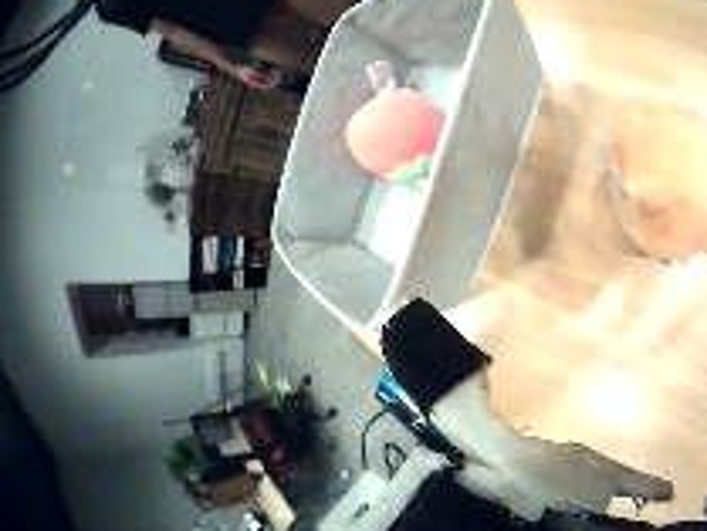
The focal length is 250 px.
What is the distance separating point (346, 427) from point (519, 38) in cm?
228.0

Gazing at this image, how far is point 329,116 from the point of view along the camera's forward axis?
321 mm

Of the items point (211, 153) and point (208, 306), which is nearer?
point (211, 153)

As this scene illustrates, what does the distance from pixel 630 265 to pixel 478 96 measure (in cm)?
22.1

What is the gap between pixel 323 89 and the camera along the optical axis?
11.66 inches

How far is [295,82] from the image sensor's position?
1967 millimetres

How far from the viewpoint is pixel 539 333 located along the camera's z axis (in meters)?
0.235

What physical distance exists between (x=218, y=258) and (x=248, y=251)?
341mm

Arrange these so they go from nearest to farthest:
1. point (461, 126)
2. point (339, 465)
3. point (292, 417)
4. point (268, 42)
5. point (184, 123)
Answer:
1. point (461, 126)
2. point (268, 42)
3. point (184, 123)
4. point (339, 465)
5. point (292, 417)

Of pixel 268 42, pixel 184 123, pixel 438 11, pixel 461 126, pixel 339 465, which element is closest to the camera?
pixel 461 126

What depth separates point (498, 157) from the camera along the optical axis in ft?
0.672

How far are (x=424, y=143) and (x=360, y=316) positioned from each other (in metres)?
0.212

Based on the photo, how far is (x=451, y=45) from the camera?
9.32 inches

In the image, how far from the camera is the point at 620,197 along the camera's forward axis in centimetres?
12.4

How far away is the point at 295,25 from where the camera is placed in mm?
605

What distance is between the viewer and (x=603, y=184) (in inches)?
6.71

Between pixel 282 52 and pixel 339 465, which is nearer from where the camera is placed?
pixel 282 52

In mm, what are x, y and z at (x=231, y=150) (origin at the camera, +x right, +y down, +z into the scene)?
(-1025, -903, 1903)

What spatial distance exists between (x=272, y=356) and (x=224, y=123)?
7.786 feet

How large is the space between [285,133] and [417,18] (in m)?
2.178

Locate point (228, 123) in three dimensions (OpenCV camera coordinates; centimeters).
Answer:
(-103.9, -108.5, 178.2)

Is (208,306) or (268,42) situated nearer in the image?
(268,42)

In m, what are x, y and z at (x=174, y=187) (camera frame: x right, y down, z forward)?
(-1.586, -0.626, 1.959)
